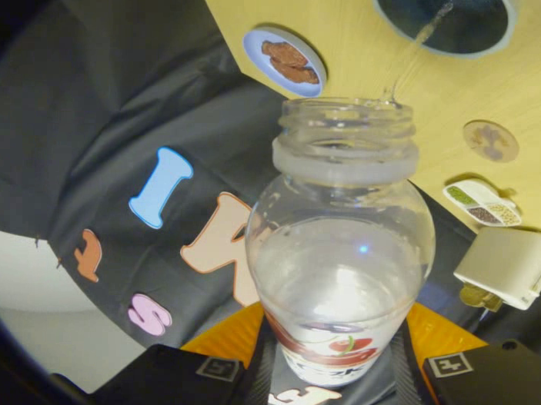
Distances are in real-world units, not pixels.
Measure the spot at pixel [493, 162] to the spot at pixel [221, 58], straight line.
86 cm

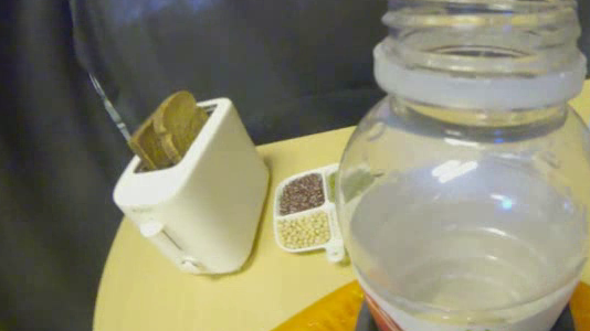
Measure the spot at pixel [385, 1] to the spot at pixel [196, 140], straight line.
43 cm

